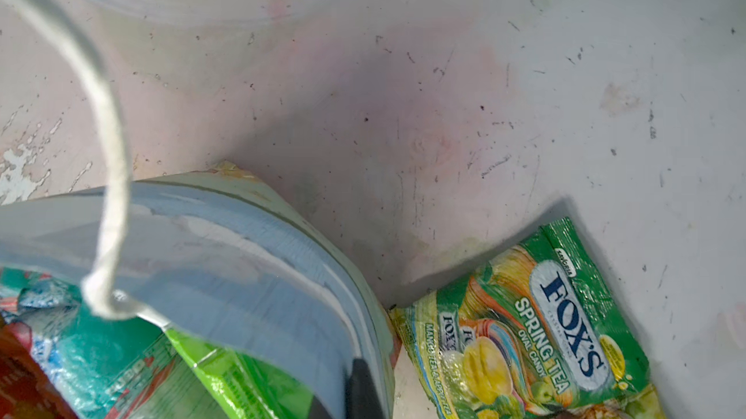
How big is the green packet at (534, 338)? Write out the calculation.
Physical size: about 15.8 cm
Endpoints: (429, 396), (611, 297)
Size in the image = sqrt((611 - 429)^2 + (396 - 297)^2) = 207 px
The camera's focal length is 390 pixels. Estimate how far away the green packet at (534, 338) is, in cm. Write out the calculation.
Depth = focal length * physical size / size in the image = 390 * 15.8 / 207 = 29.8 cm
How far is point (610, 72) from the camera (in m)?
0.311
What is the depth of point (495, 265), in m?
0.307
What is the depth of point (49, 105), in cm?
35.3
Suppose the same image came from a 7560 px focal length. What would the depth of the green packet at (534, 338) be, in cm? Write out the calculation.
Depth = focal length * physical size / size in the image = 7560 * 15.8 / 207 = 577.0 cm
